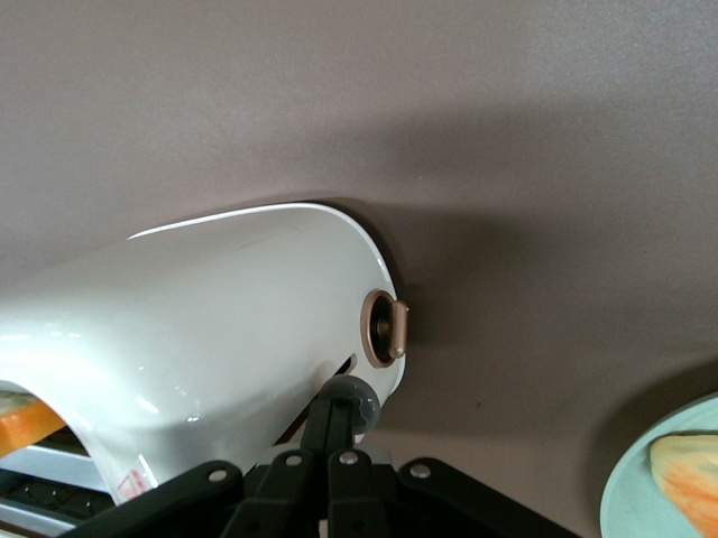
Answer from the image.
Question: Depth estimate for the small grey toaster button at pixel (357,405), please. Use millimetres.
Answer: 151

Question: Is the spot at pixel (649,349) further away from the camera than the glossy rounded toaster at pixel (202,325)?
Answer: Yes

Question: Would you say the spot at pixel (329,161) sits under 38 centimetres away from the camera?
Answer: Yes

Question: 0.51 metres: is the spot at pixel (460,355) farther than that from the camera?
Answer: No

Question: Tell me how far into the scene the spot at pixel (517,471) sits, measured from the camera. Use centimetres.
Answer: 27.0

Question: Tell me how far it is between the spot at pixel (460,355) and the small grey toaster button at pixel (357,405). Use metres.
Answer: 0.123

